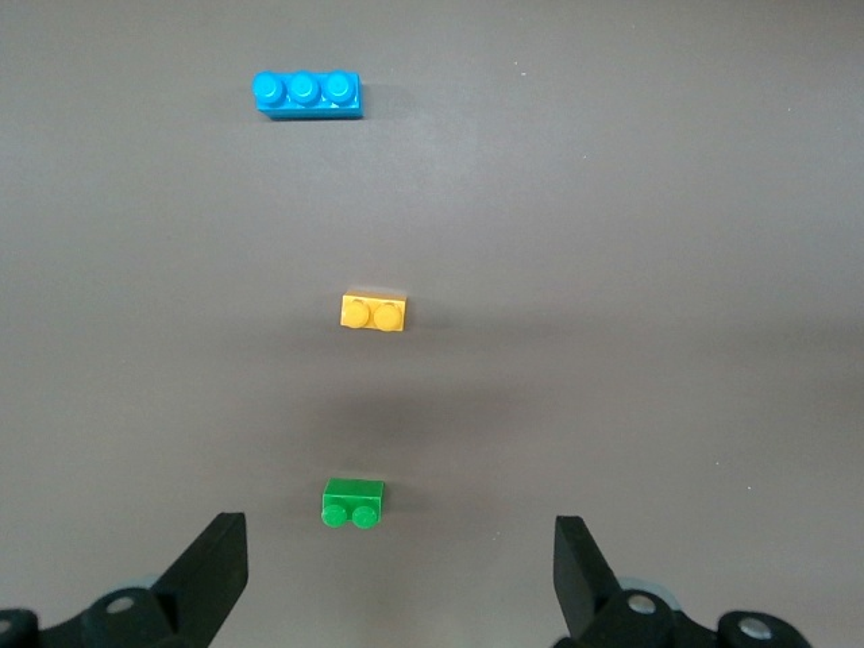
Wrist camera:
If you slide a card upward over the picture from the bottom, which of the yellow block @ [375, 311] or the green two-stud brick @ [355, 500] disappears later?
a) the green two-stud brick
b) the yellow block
b)
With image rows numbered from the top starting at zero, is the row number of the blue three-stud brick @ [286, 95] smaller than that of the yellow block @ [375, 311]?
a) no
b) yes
b)
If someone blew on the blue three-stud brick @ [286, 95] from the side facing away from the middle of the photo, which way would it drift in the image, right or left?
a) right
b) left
a)
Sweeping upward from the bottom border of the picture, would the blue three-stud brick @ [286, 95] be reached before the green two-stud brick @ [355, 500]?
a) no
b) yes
a)
